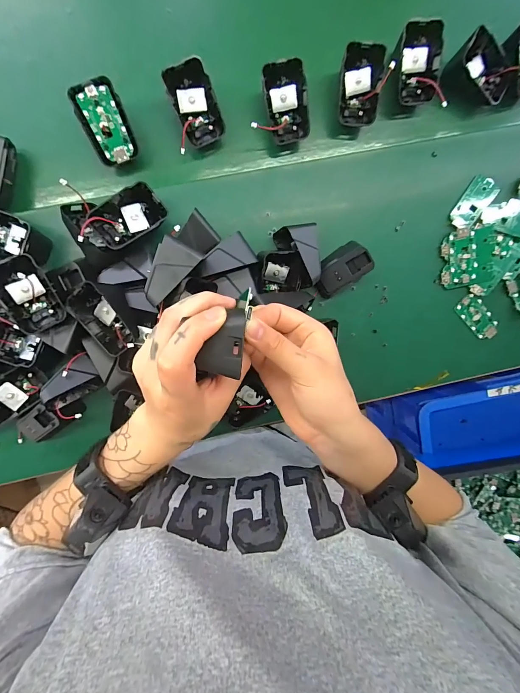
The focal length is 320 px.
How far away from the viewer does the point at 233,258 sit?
1.074 feet

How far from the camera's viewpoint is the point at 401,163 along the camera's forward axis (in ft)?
1.218

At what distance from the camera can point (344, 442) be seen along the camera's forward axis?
0.244 meters

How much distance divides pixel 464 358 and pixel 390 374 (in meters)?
0.106

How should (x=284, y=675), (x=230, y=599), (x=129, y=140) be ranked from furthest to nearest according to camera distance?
(x=129, y=140) > (x=230, y=599) > (x=284, y=675)

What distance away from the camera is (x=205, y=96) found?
329 millimetres

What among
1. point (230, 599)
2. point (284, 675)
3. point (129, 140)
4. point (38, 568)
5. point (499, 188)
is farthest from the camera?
point (499, 188)

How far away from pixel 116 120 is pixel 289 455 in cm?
38.0

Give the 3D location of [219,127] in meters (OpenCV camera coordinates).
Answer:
(-0.043, -0.231, 0.335)

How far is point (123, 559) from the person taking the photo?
215mm

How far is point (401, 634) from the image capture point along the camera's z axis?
0.566 ft

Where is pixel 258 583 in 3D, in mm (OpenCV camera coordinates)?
(-1, 151, 201)

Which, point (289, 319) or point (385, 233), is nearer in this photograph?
point (289, 319)

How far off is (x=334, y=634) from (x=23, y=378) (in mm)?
370

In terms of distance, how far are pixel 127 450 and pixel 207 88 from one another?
360mm

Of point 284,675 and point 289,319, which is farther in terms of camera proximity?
point 289,319

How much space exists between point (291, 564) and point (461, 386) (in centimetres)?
51.0

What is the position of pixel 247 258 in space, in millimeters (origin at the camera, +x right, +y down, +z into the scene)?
(-13, -91, 328)

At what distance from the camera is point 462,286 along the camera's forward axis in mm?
391

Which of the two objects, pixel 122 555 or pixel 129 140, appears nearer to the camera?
pixel 122 555

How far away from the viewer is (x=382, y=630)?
6.86 inches

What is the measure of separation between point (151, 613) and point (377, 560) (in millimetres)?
139

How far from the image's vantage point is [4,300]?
0.299m
